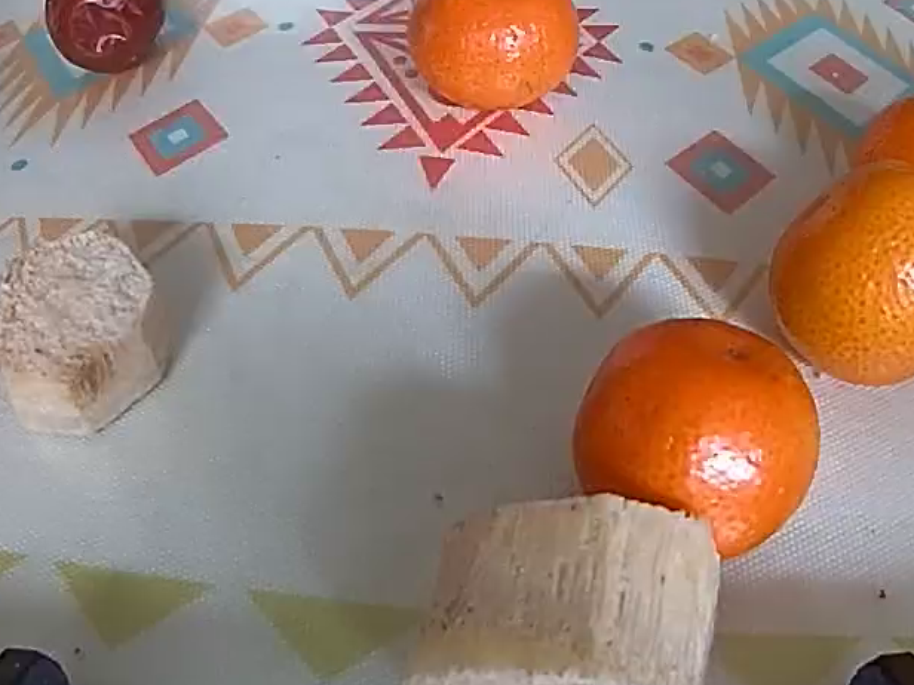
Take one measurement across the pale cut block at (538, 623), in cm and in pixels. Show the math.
Physical size: about 3.1 cm
Endpoints: (430, 609), (710, 647)
Size in pixels = sqrt((710 - 430)^2 + (647 - 609)^2) = 283 px
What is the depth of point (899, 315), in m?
0.12
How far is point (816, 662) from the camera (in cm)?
11.8
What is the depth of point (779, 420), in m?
0.11
